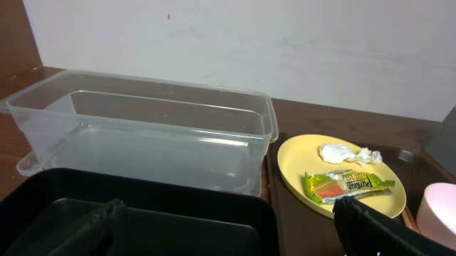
remaining fingertip advance to the tub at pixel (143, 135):
171 millimetres.
the tub horizontal side vs hand:
Left.
TCP lateral offset to the wrapper:
173 millimetres to the right.
the wrapper depth from viewpoint:
341 millimetres.
the plate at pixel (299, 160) sideways correction:
117 millimetres to the right.
